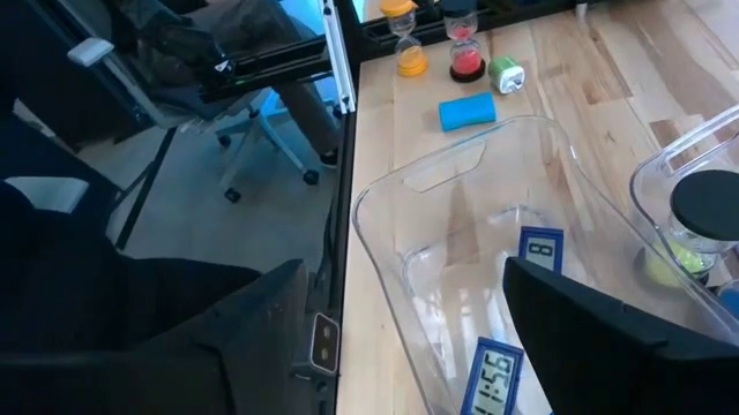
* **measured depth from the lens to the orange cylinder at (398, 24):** 0.468 meters
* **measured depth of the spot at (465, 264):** 0.350 meters
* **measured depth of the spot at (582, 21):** 0.482 meters
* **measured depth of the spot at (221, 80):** 0.623 meters
